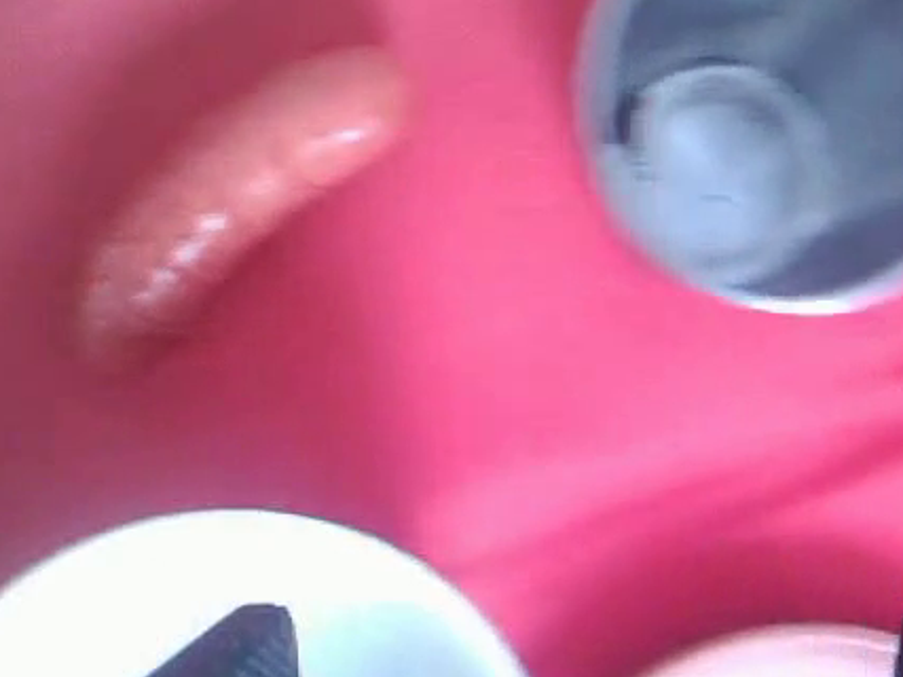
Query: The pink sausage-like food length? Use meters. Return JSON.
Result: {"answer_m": 0.092}
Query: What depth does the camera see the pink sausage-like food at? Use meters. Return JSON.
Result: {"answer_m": 0.226}
